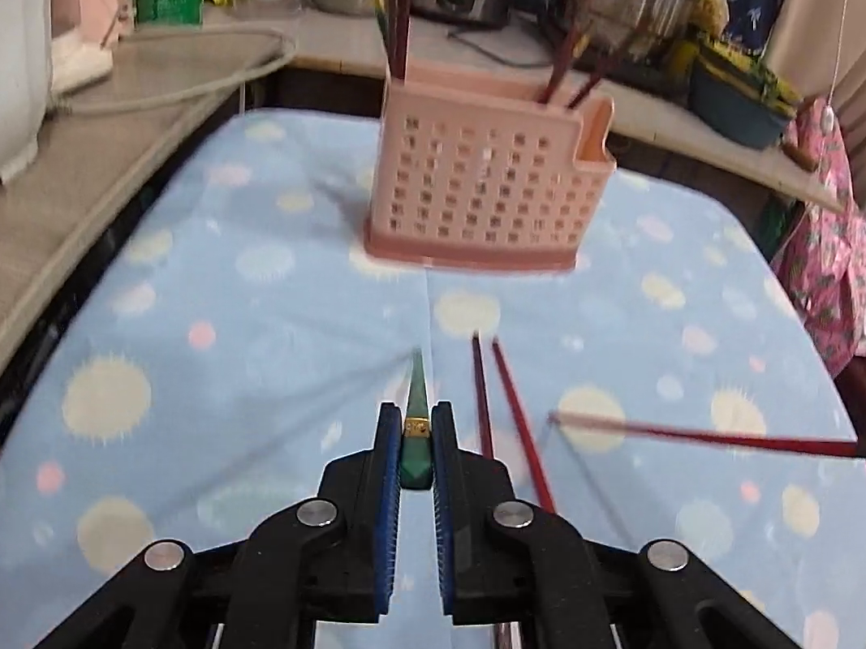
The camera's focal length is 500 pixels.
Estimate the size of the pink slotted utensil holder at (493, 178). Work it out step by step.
Physical span ~ 15.8 cm
Opposite edges: (479, 269), (508, 77)
Span in the image = sqrt((508 - 479)**2 + (269 - 77)**2) = 194 px
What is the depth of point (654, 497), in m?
0.275
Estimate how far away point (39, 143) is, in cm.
34.1
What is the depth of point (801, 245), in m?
0.834
